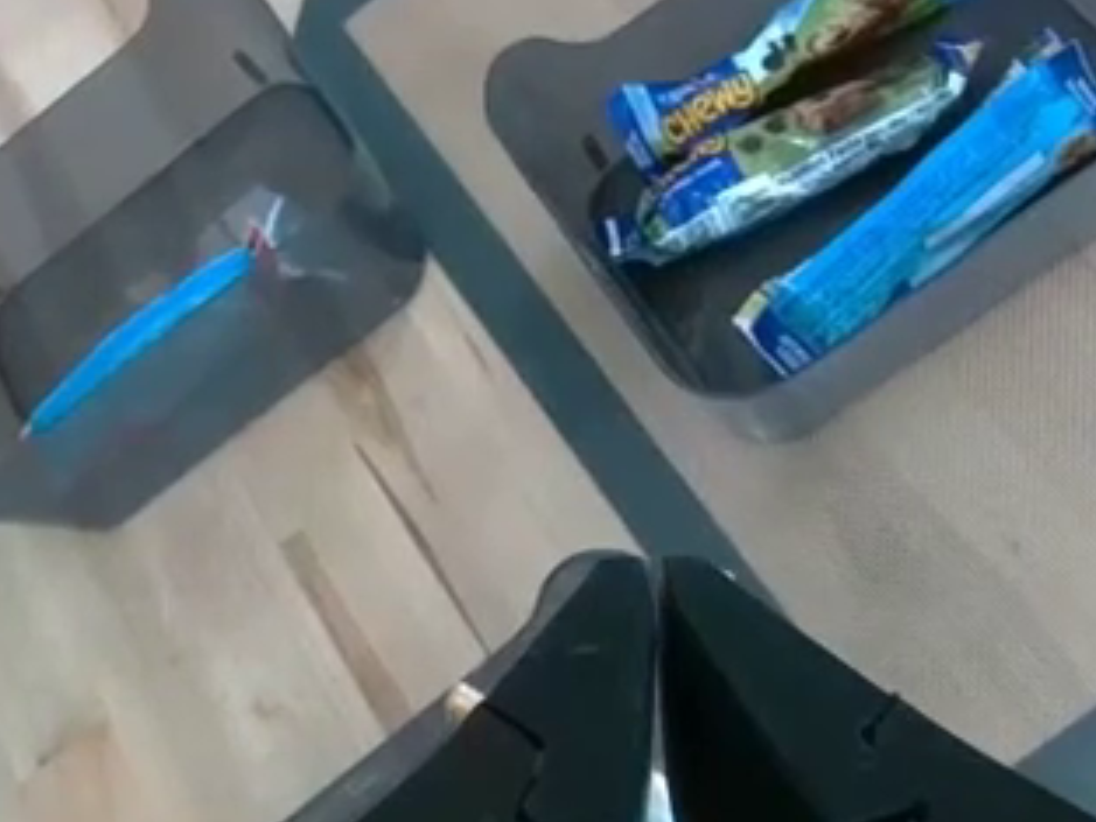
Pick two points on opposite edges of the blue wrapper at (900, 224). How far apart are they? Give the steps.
Physical span ≈ 13.4 cm
Edge pixels: (750, 338), (1094, 79)
Span in pixels = √((1094 - 750)² + (338 - 79)²) = 431 px
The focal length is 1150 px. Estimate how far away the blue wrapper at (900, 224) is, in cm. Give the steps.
Distance from the camera = focal length · physical span / span in pixels = 1150 · 13.4 / 431 = 35.8 cm
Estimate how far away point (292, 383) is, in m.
0.423
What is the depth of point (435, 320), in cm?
42.0
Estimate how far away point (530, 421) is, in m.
0.399
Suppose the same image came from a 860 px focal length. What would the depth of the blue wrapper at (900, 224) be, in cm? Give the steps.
Distance from the camera = focal length · physical span / span in pixels = 860 · 13.4 / 431 = 26.7 cm
